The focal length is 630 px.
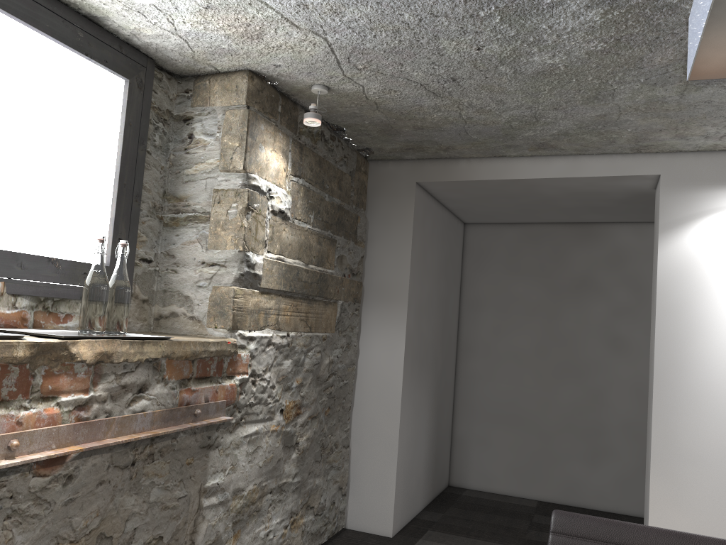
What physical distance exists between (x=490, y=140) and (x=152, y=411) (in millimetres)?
2119

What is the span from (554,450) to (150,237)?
10.9 ft

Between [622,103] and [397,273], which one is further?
[397,273]

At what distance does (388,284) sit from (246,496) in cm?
153

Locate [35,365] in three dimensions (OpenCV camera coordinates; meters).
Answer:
(-0.82, 0.24, 1.58)

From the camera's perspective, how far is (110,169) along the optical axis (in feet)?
7.65

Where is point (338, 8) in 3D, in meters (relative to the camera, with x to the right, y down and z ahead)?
(-0.08, -0.83, 1.98)

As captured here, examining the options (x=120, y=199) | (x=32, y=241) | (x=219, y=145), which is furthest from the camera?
(x=219, y=145)

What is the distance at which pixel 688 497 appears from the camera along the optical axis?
3006 millimetres

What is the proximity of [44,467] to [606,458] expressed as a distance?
3.84 meters

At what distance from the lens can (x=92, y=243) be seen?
227 cm

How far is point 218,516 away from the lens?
2.35m

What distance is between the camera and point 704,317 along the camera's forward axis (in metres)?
3.06

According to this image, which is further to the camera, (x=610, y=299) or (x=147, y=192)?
(x=610, y=299)

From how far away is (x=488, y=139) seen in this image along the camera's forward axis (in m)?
3.20

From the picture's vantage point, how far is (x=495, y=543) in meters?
3.53

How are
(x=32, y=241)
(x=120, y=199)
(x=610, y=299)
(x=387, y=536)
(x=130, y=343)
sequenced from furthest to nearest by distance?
(x=610, y=299), (x=387, y=536), (x=120, y=199), (x=32, y=241), (x=130, y=343)

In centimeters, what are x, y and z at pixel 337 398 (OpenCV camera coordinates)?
(-14, 68, 342)

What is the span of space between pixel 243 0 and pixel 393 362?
2196 mm

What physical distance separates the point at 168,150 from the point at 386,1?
3.80ft

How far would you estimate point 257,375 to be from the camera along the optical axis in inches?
102

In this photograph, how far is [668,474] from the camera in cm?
305

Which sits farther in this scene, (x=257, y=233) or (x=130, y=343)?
(x=257, y=233)
